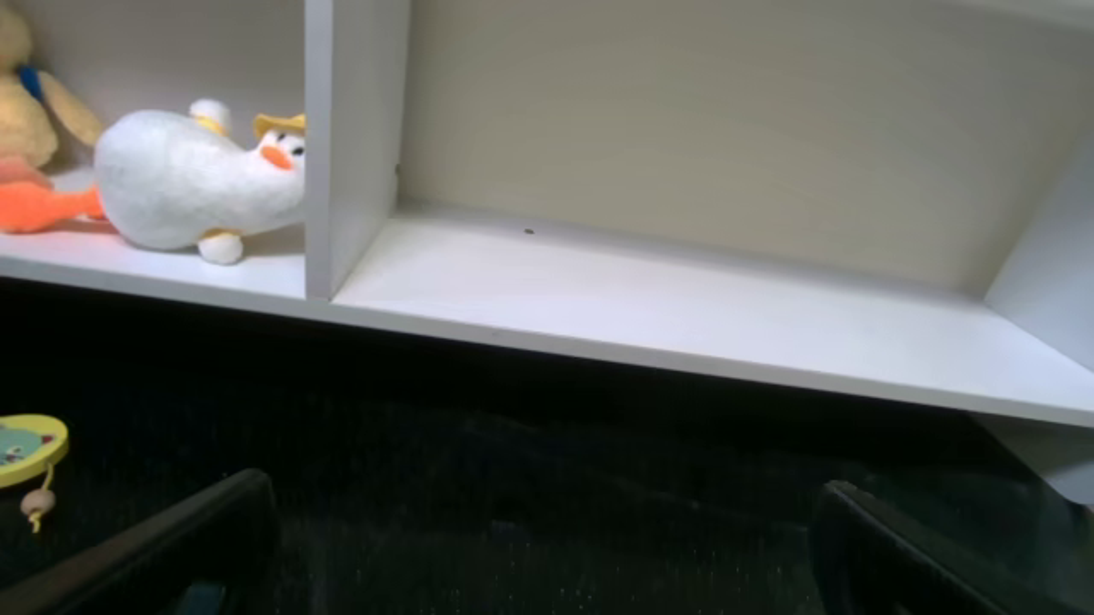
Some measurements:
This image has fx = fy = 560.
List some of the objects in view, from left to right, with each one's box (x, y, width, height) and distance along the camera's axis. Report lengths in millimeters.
1. white duck plush toy: [0, 101, 306, 164], 301 mm
2. white shelf: [0, 169, 304, 142], 303 mm
3. white shelf: [333, 207, 761, 220], 368 mm

